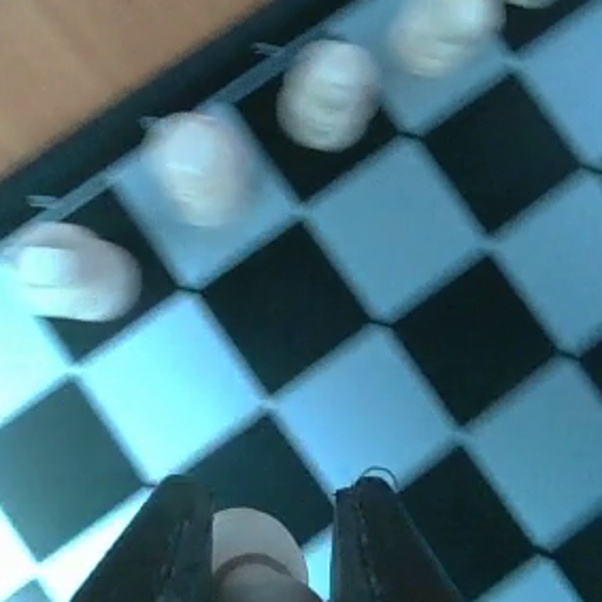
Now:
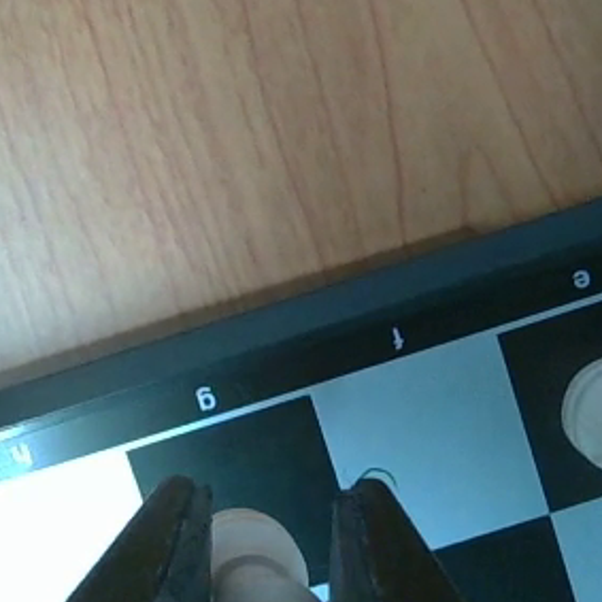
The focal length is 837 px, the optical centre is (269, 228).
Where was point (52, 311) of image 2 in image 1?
out of view
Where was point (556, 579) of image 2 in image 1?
[95, 416]
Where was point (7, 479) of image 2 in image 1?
out of view
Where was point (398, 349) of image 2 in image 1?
out of view
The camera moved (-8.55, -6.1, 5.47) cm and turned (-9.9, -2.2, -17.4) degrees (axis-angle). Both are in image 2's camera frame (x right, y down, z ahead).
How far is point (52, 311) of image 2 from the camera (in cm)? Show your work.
Match in image 1: out of view, so can't triangulate
Estimated depth ≈ 15.0 cm
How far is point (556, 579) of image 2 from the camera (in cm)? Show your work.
Match in image 1: (95, 416)
Lens distortion: small
Without the rotation = (95, 416) rotated by (9.9, 2.2, 17.4) degrees = (105, 216)
Disparity in x = 105 - 556 = -451 px
Pixels from centre = 105 - 269 = -164 px
Depth = (focal length · move right - pixels from centre · move ahead) / disparity = (837 · (-8.55) - (-164) · 5.47) / (-451) = (-7156.35 - (-897.08)) / (-451) = -6259.27 / (-451) = 13.9 cm
